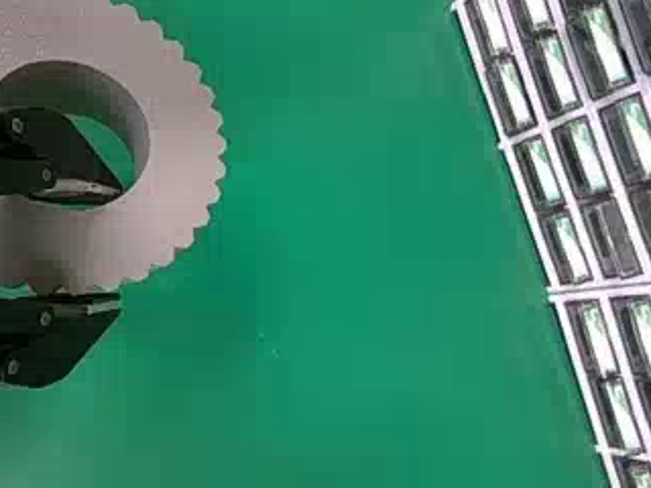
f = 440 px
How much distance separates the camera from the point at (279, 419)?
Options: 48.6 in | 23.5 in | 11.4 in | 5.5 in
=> 11.4 in
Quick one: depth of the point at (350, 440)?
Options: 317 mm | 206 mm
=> 317 mm
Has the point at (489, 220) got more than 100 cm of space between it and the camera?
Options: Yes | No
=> No
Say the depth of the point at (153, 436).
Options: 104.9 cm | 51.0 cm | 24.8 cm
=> 24.8 cm
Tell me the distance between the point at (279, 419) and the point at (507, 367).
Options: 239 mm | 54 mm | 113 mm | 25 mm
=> 239 mm
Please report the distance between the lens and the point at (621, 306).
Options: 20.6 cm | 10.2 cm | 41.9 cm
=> 41.9 cm
